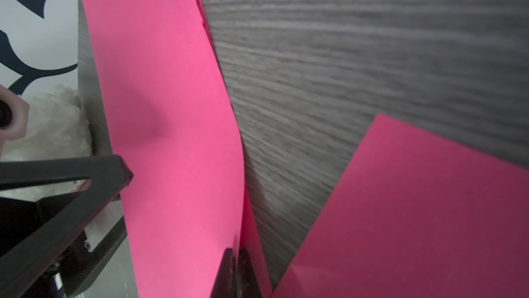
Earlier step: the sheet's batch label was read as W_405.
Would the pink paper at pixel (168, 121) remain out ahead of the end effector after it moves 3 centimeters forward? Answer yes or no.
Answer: Yes
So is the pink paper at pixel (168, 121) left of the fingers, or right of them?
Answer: left
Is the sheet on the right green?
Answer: No, it's pink
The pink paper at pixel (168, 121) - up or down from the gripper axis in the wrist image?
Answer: up
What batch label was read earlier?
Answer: W_405
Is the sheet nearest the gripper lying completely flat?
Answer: No, it is bent, with one edge curving up.
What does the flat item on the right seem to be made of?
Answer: Paper or thin card
